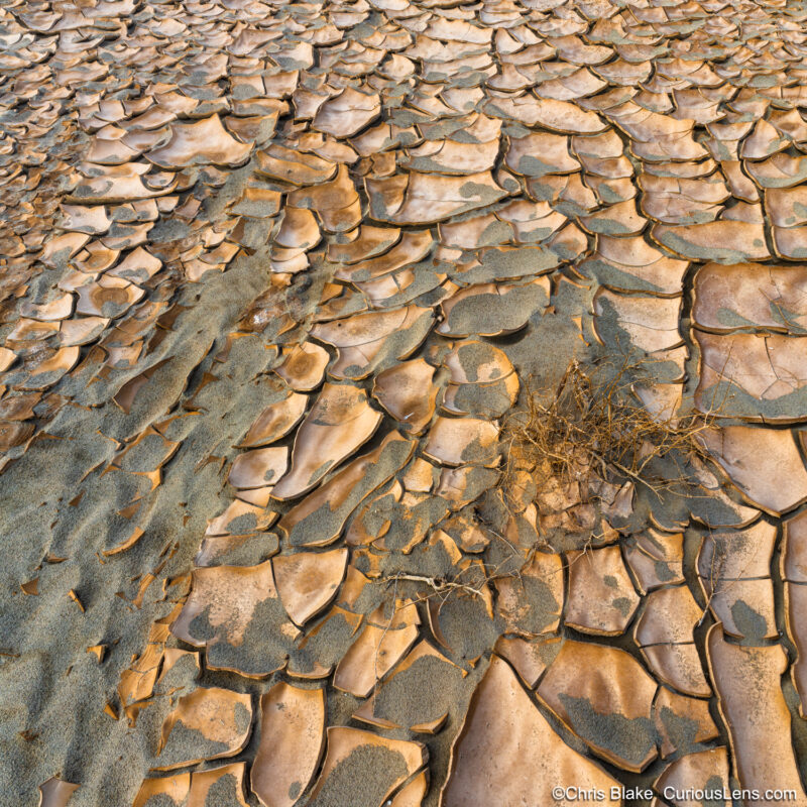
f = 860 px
How far would I have to move to get from the curled mud flake located at (430, 196) to the polygonal mud tile located at (603, 701) in a straight line? -> Around 88.2 centimetres.
Can you estimate how long the curled mud flake located at (430, 196) is? -> I'd guess 22.9 centimetres.
Of the brown dead plant and the curled mud flake located at (430, 196), which lies nearer to the camera? -> It looks like the brown dead plant is nearer.
